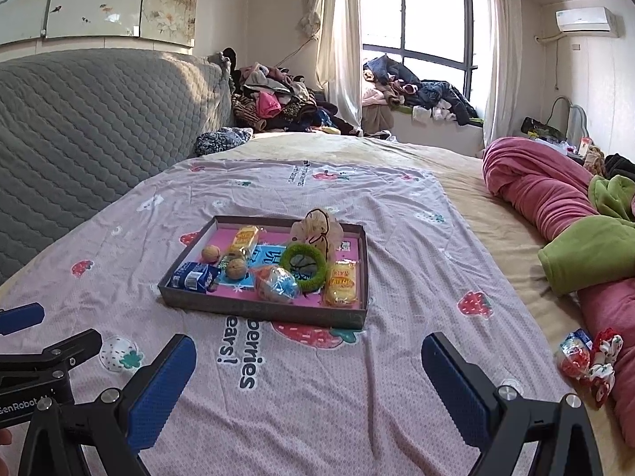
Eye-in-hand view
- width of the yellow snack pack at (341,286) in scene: 4 cm.
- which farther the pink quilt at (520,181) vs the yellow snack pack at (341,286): The pink quilt.
